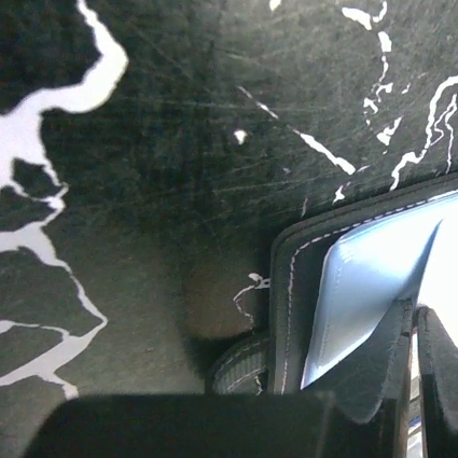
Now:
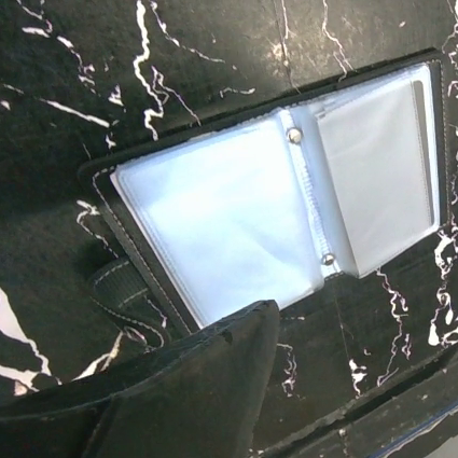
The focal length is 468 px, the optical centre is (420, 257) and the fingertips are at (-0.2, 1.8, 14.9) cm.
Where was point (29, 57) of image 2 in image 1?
[321, 61]
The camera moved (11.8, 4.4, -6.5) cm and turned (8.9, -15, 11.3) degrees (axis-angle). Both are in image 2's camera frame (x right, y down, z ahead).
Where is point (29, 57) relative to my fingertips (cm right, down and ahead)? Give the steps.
In image 1: (321, 61)
Lens distortion: small
Without the rotation = (321, 61) rotated by (-8.9, 15, -11.3) degrees = (419, 155)
Shift in x = 419 - 29 = 390 px
Pixels from centre = 419 - 420 = -1 px
Depth = (focal length * move right - pixels from centre * move ahead) / shift = (468 * 11.8 - (-1) * (-6.5)) / 390 = (5522.4 - 6.5) / 390 = 5515.9 / 390 = 14.1 cm
Right of the camera: about -12.0 cm
Down from the camera: about -6.1 cm
Offset = (right, down, depth) - fingertips = (-12.0, -6.1, 14.1) - (-0.2, 1.8, 14.9) = (-11.8, -7.9, -0.8) cm
Would the fingertips close on that exact spot? no
